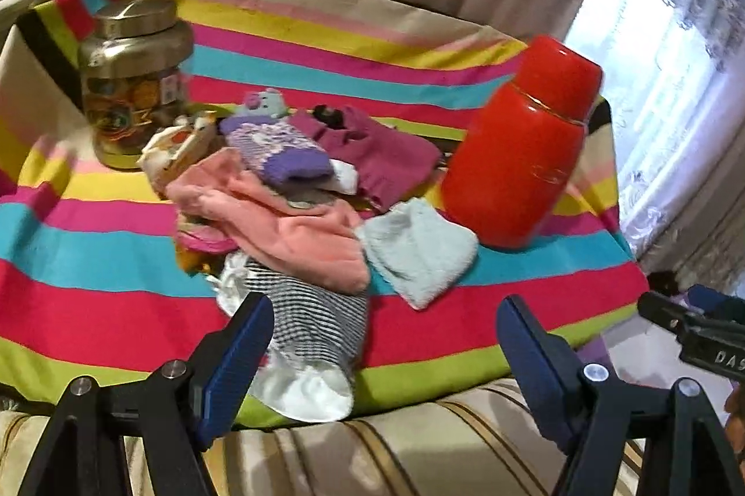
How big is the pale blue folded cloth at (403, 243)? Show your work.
Actual size ~ 9.9 cm
Edge pixels: (368, 219), (457, 280)
Size in pixels = sqrt((457 - 368)**2 + (280 - 219)**2) = 108 px
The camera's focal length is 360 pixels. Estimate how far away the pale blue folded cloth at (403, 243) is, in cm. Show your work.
Distance = focal length * actual size / size in pixels = 360 * 9.9 / 108 = 33.0 cm
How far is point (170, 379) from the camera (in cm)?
6.7
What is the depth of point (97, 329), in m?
0.197
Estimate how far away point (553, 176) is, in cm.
33.4
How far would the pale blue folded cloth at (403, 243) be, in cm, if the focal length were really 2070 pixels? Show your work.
Distance = focal length * actual size / size in pixels = 2070 * 9.9 / 108 = 189.8 cm
